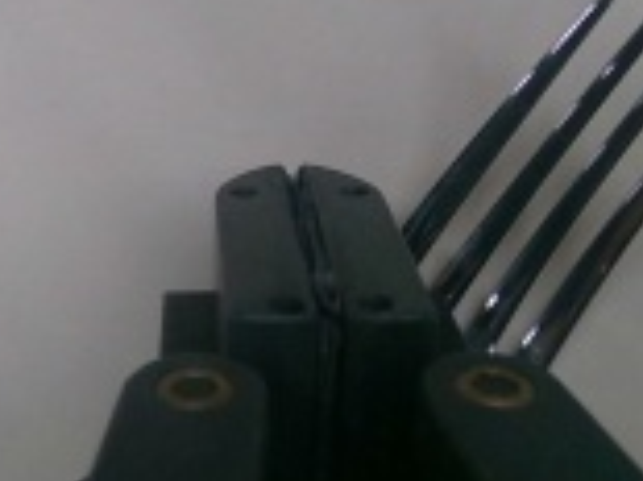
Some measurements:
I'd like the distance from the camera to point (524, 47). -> 4.9 in
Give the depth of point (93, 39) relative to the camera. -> 4.6 in
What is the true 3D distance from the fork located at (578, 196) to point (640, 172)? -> 0.4 in
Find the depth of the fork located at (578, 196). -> 4.9 in
